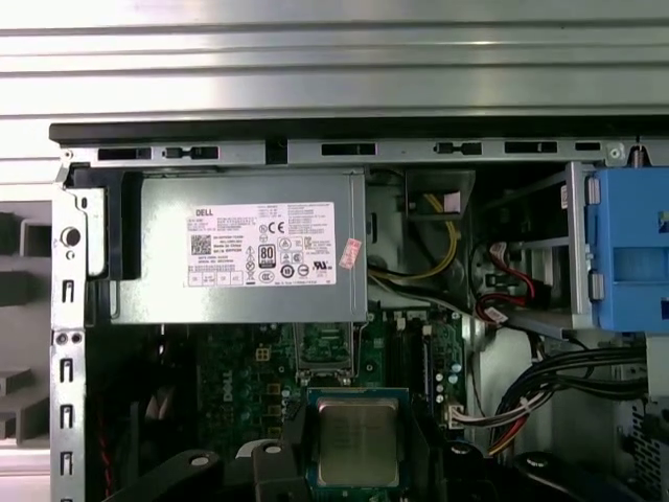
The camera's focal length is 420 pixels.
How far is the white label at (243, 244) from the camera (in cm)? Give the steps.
True span ≈ 7.6 cm
Opposite edges: (188, 246), (335, 243)
Span in the image = sqrt((335 - 188)^2 + (246 - 243)^2) = 147 px
Depth = focal length * true span / span in the image = 420 * 7.6 / 147 = 21.7 cm
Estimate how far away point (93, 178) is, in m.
0.204
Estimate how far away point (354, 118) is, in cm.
20.2
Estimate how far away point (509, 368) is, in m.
0.363
